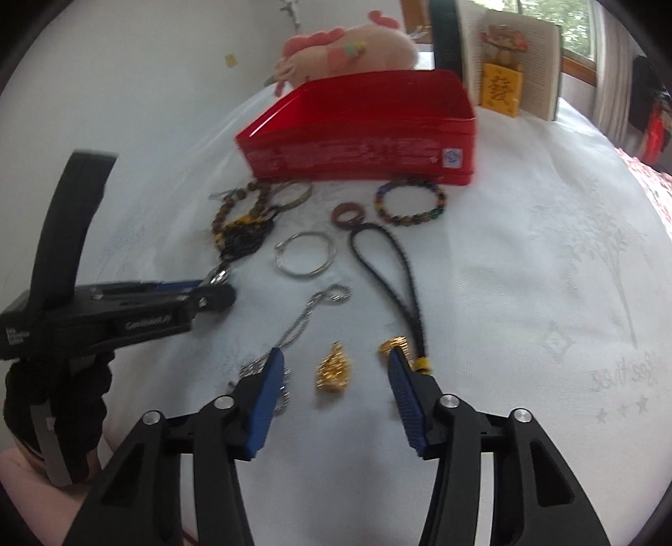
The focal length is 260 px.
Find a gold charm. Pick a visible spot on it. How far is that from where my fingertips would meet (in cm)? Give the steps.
Where the fingertips would meet: at (338, 357), depth: about 12.9 cm
Gold charm: at (334, 368), depth: about 14.2 cm
Ahead = object depth - fingertip depth = 14.2 - 12.9 = 1.3 cm
Right of the fingertips: about -0.2 cm
Down from the fingertips: about 1.1 cm
Distance = sqrt(ahead^2 + right^2 + down^2) = sqrt(1.3^2 + (-0.2)^2 + 1.1^2) = 1.7 cm
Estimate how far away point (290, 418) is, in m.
0.136
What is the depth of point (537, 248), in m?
0.152
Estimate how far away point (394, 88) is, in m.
0.309
